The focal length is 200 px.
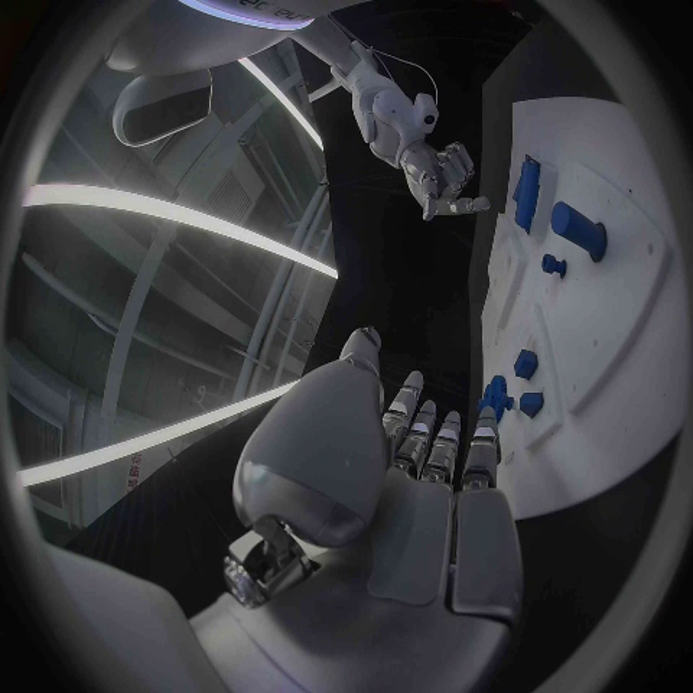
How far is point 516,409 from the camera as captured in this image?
0.17 meters

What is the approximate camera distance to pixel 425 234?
118.2cm

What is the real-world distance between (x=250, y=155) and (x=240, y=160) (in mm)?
163

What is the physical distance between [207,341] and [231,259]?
37.06 inches

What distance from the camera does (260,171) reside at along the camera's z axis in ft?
7.09

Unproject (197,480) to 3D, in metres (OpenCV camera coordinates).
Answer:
(-0.704, 0.495, 0.653)

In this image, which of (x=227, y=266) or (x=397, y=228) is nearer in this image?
(x=397, y=228)

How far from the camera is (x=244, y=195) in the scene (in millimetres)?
2109

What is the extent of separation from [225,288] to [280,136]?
1982mm

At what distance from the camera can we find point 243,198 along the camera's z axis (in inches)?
82.83

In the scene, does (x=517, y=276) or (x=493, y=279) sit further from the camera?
(x=493, y=279)

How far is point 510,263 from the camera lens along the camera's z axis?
0.697 feet

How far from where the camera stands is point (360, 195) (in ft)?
4.39

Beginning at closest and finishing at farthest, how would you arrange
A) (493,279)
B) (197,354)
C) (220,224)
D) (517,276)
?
(517,276) < (493,279) < (220,224) < (197,354)

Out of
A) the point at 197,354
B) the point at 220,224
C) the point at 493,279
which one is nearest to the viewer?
the point at 493,279

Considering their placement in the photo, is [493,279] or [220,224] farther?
[220,224]

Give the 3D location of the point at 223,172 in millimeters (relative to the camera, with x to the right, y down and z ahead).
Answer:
(-1574, -1740, 1752)

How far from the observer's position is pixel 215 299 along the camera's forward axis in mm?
2170

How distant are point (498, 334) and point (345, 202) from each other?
1544mm

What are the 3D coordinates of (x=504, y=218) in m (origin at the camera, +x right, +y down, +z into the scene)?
(0.270, -0.178, 0.246)

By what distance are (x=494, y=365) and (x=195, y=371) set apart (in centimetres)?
296.3

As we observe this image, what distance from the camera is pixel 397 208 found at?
3.971ft

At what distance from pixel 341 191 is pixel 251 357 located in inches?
93.20
